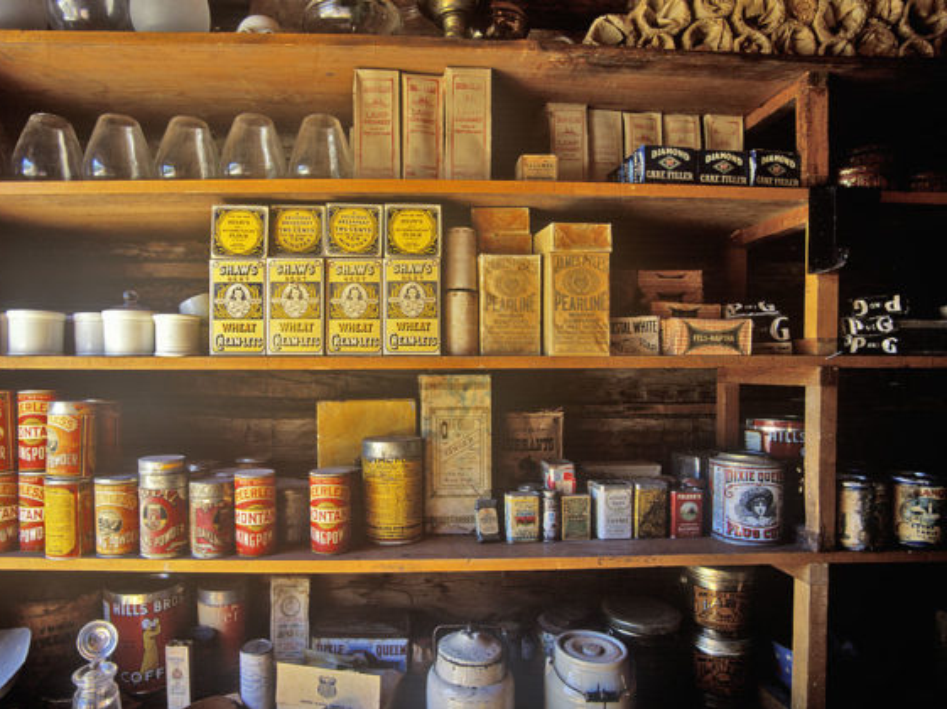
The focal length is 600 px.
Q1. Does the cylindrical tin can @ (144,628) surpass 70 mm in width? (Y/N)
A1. Y.

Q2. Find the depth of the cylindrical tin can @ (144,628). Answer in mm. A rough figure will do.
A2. The depth is 954 mm.

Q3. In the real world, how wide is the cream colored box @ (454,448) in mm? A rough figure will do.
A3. 106 mm wide.

